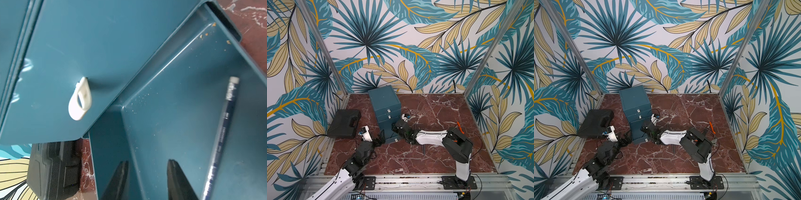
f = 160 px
How far does the arm still need to advance before the fingertips are even with the dark pencil at (x=221, y=132)? Reply in plain English.
45 mm or so.
Is my end effector aligned on the dark pencil at (x=221, y=132) inside 50 mm?
No
